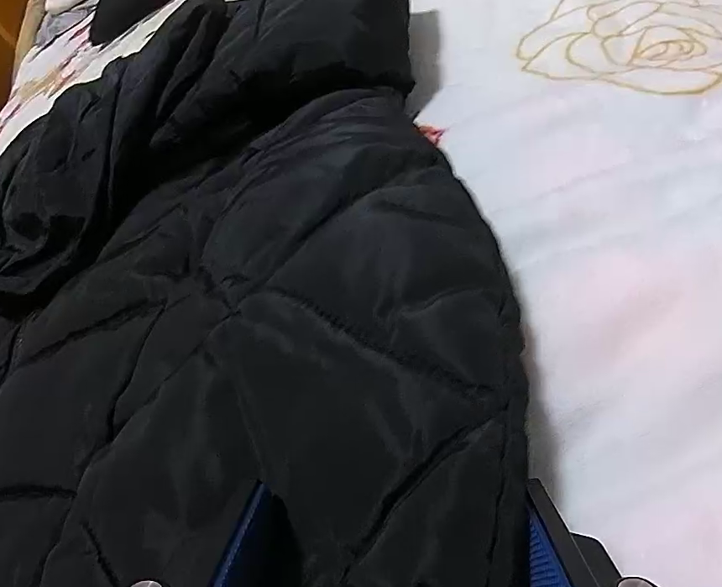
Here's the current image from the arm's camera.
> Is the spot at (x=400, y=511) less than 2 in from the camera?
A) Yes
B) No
B)
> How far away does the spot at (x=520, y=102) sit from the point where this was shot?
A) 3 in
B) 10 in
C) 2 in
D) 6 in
B)
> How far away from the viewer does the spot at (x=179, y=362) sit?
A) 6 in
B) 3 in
A)
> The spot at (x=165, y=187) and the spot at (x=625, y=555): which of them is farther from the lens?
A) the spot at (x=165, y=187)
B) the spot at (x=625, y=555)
A)
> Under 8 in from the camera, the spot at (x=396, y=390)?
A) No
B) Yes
B)
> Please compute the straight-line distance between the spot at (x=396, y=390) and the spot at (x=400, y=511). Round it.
1 in
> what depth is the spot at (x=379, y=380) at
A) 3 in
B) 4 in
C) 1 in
B)
